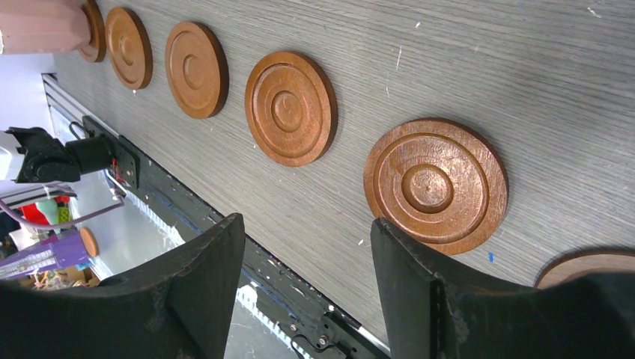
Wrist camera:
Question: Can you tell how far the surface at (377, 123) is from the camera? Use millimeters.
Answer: About 268 mm.

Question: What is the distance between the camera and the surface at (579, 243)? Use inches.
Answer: Roughly 8.2 in from the viewpoint.

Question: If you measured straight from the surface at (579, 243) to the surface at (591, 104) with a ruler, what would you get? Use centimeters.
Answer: Around 8.9 cm.

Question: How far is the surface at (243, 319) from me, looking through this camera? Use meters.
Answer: About 0.507 m.

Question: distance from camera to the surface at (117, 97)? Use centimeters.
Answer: I'd say 54.0 cm.

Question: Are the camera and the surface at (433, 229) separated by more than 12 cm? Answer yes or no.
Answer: Yes.

